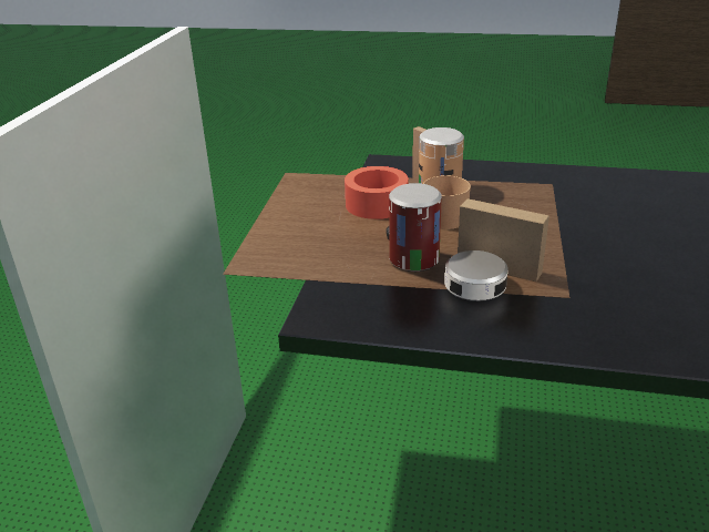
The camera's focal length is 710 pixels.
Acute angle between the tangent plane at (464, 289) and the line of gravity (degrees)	0
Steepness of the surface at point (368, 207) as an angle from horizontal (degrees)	90
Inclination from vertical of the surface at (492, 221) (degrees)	0
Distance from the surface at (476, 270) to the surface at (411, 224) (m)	0.111
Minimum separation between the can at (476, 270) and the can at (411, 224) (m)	0.029
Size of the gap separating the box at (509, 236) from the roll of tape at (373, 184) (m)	0.162
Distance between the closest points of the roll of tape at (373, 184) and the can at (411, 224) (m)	0.104
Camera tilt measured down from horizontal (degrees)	31
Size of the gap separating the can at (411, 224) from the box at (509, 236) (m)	0.026
